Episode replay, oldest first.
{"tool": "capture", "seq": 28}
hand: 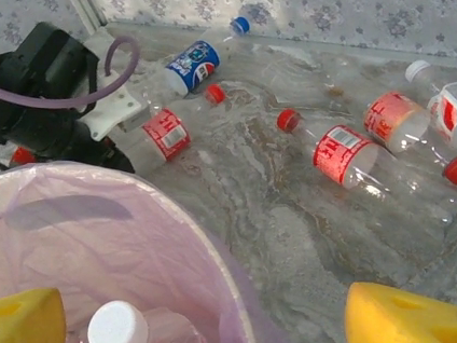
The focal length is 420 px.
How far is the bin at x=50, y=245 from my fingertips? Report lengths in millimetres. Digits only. 225
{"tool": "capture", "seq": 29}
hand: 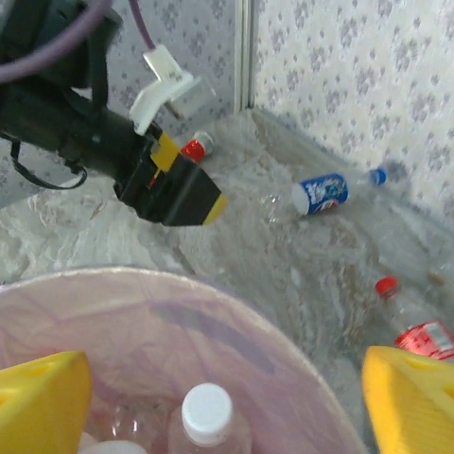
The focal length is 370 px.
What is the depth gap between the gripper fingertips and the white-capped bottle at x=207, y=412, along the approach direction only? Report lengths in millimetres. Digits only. 84
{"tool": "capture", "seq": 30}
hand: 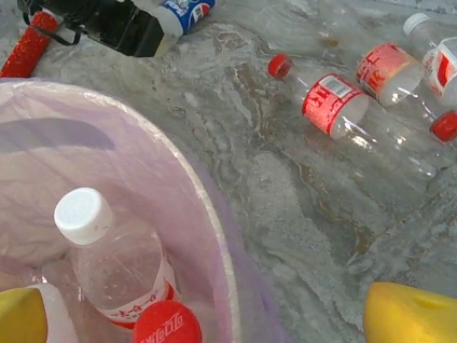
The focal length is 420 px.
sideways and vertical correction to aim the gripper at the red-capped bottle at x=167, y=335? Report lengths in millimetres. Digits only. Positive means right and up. -15, -80
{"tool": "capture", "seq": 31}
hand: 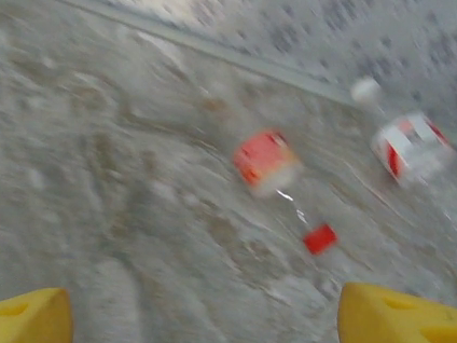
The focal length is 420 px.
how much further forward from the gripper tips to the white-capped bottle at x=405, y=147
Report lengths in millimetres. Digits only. 312
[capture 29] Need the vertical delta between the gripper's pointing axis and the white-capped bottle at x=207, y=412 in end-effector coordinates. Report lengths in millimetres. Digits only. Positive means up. -124
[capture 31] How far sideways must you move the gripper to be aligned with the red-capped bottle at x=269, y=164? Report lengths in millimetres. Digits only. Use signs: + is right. 69
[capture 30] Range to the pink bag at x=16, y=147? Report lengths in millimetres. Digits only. 262
